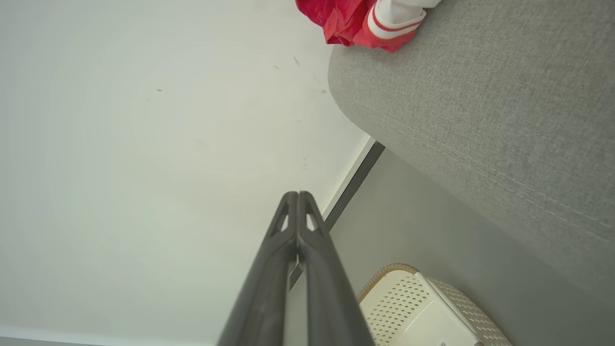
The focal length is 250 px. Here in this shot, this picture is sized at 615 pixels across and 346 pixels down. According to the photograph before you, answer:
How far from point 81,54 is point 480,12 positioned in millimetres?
652

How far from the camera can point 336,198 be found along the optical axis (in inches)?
30.33

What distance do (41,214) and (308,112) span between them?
0.73m

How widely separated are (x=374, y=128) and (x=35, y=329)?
4.161 ft

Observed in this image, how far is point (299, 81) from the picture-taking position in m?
0.60

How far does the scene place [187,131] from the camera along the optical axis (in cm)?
59.4

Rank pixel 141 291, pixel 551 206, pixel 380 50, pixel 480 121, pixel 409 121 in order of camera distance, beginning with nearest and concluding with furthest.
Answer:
1. pixel 551 206
2. pixel 480 121
3. pixel 409 121
4. pixel 380 50
5. pixel 141 291

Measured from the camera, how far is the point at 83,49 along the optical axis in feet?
1.58

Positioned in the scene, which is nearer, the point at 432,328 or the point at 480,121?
the point at 480,121

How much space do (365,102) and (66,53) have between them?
58.2cm

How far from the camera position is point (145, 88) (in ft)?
1.76

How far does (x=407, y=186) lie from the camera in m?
0.64

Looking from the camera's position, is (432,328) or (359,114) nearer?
(359,114)

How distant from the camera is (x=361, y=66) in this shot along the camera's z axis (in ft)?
1.08

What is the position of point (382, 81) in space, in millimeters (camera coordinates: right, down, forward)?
(82, -101, 283)

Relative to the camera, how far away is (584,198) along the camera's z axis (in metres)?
0.11

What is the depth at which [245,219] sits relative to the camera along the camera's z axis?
2.436ft

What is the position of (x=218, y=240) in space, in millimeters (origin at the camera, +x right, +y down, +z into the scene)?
(-278, 208, 757)

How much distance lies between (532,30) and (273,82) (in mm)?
508

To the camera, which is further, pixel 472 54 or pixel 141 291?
pixel 141 291

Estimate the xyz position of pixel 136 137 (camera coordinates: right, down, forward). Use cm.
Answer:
(-39.6, -8.2, 57.5)

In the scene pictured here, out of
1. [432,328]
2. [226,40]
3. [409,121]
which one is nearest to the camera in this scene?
[409,121]

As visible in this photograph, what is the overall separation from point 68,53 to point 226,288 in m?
0.77
